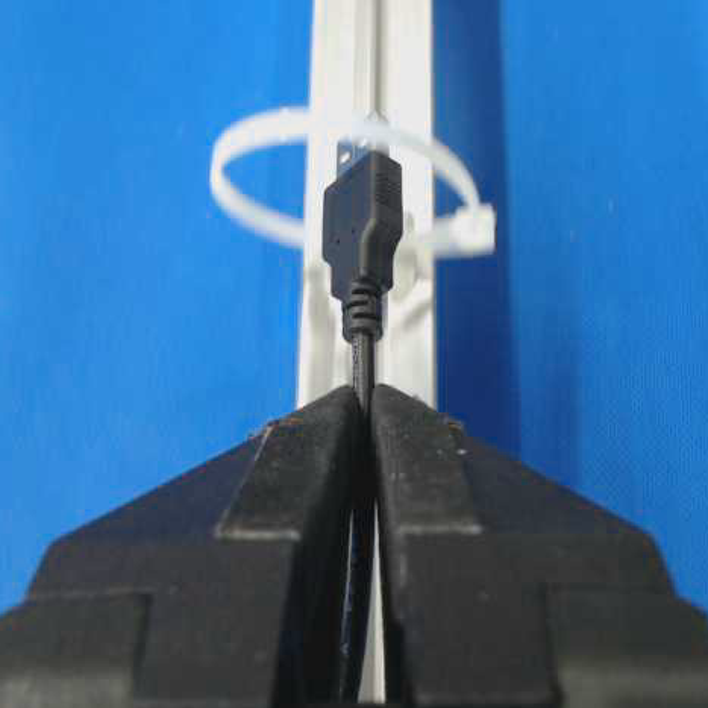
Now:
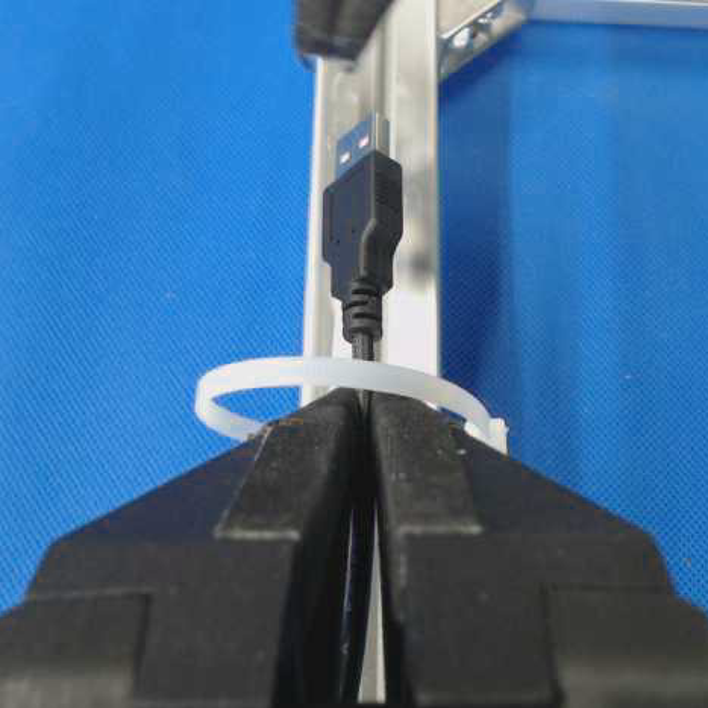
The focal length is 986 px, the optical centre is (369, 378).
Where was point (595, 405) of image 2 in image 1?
[577, 230]
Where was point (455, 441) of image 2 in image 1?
on the gripper
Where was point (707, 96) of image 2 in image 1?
out of view
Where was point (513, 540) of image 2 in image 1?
on the gripper
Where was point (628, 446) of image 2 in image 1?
[607, 266]
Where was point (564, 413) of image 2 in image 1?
[549, 237]
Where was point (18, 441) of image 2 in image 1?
[45, 264]
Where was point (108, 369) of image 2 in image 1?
[126, 200]
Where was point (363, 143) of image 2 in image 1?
moved
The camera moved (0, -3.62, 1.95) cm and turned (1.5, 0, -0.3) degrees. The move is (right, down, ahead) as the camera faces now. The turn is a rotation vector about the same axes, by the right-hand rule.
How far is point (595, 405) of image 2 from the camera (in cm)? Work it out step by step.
In image 1: (577, 230)
Lens distortion: small
With the camera's turn undone = (577, 230) rotated by (-1.5, 0, 0.3) degrees = (577, 257)
Disparity in y = 257 - 405 = -148 px
Pixels from centre = 257 - 378 = -121 px
Depth = (focal length * move down - pixels from centre * move ahead) / disparity = (986 * (-3.62) - (-121) * 1.95) / (-148) = (-3569.32 - (-235.95)) / (-148) = -3333.37 / (-148) = 22.5 cm
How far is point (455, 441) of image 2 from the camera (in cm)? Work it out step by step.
In image 1: it moves with the camera, so can't triangulate
Estimated depth: about 12.4 cm
